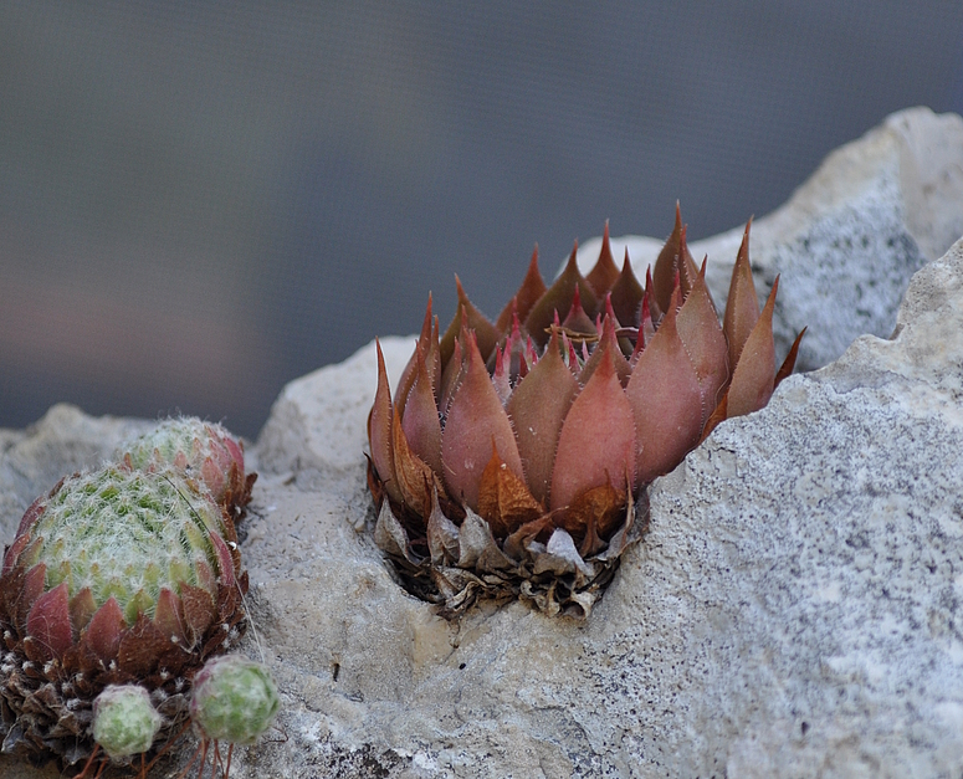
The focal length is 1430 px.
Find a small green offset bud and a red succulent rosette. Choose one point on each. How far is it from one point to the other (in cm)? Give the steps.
Small green offset bud: pixel (234, 700), depth ≈ 16.0 cm
Red succulent rosette: pixel (558, 425), depth ≈ 17.9 cm
Offset across the image ≈ 4.8 cm
Depth offset = 17.9 - 16.0 = 1.9 cm
Straight-line distance = √(offset across the image² + depth offset²) = √(4.8² + 1.9²) = 5.2 cm
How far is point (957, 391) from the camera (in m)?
0.17
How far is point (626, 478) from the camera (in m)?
0.18
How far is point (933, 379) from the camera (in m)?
0.17
